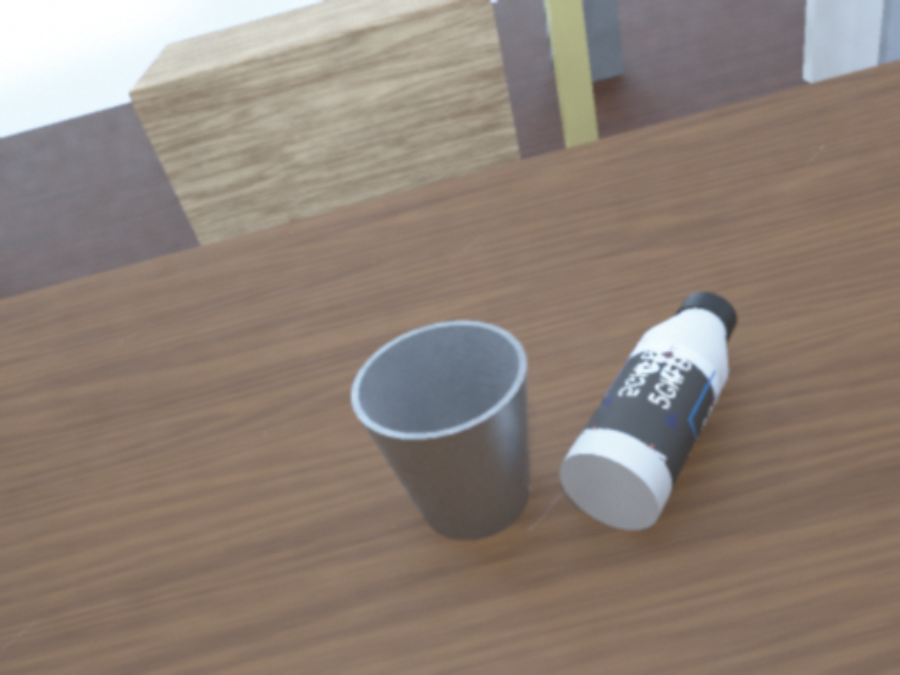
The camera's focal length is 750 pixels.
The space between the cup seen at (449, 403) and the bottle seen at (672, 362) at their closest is 0.6 inches.
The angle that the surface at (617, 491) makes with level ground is 90°.
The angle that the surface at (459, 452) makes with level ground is 81°.
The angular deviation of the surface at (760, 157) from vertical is 90°.
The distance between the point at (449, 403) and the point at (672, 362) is 4.2 inches.
